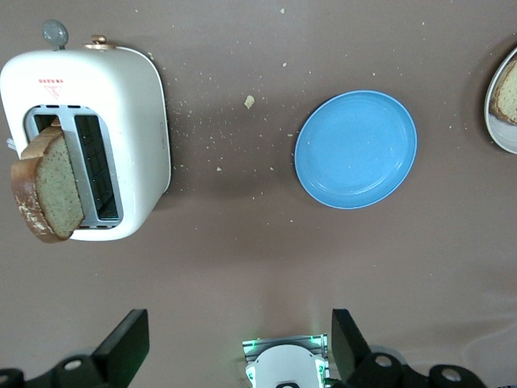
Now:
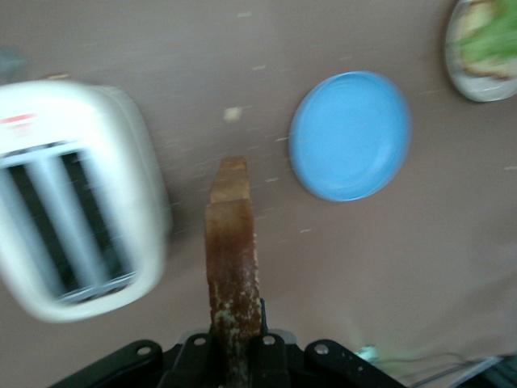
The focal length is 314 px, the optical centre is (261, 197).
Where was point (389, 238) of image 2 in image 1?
[370, 252]
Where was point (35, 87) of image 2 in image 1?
[68, 58]
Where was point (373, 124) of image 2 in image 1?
[384, 145]
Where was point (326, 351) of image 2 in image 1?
on the gripper
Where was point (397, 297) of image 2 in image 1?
[362, 304]
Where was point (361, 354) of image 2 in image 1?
[314, 339]
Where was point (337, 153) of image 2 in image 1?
[340, 161]
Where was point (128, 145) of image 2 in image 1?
[138, 115]
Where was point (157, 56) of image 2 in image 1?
[194, 33]
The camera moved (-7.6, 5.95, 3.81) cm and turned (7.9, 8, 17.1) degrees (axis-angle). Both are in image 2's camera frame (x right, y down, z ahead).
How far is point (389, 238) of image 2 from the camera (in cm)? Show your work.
Match in image 1: (370, 252)
Lens distortion: small
With the camera's turn undone = (370, 252) rotated by (-7.9, -8, -17.1) degrees = (343, 266)
Disparity in x = 343 - 389 = -46 px
Pixels from centre = 343 - 261 = 82 px
Depth = (focal length * move right - pixels from centre * move ahead) / disparity = (314 * (-7.6) - 82 * 3.81) / (-46) = (-2386.4 - 312.42) / (-46) = -2698.82 / (-46) = 58.7 cm
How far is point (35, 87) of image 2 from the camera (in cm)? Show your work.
Match in image 1: (68, 58)
Lens distortion: small
With the camera's turn undone = (68, 58) rotated by (-7.9, -8, -17.1) degrees = (-18, 167)
Disparity in y = 167 - 87 = 80 px
Pixels from centre = 167 - 197 = -30 px
Depth = (focal length * move down - pixels from centre * move ahead) / disparity = (314 * 5.95 - (-30) * 3.81) / 80 = (1868.3 - (-114.3)) / 80 = 1982.6 / 80 = 24.8 cm
